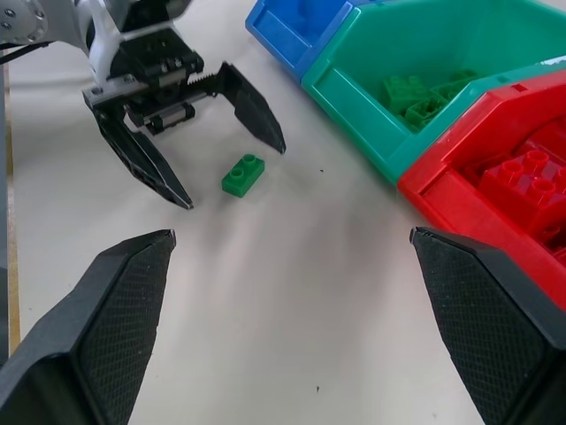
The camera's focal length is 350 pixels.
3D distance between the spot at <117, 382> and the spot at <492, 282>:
75 millimeters.
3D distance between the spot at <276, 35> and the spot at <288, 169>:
123 millimeters.
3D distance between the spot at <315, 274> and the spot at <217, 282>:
57 millimeters.
